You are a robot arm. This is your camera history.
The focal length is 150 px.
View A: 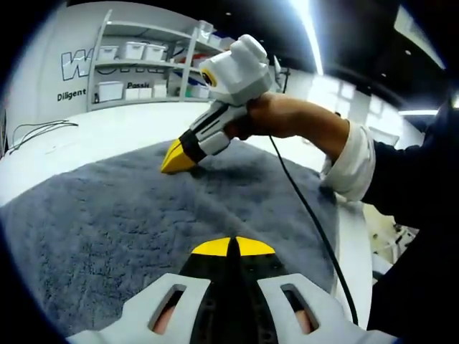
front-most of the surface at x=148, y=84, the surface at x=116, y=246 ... surface at x=116, y=246
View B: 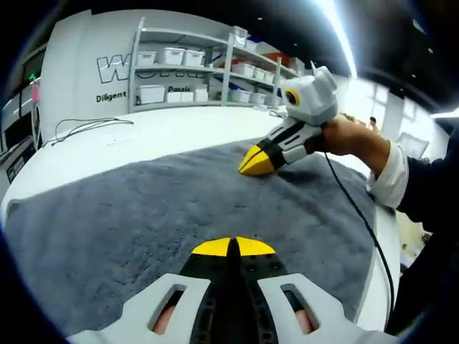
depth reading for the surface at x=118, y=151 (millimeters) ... 267
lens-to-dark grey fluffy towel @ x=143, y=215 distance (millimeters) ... 135
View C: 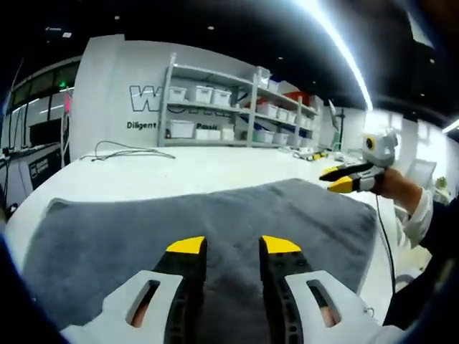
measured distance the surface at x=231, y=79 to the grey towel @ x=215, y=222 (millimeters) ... 2621
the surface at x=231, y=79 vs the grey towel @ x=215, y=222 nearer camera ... grey towel @ x=215, y=222
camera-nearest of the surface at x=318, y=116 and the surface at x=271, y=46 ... surface at x=271, y=46
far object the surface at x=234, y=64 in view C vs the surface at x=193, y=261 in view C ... surface at x=234, y=64 in view C
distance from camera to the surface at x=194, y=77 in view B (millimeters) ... 2493
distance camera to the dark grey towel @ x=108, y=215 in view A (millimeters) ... 108
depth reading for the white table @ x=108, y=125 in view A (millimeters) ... 359
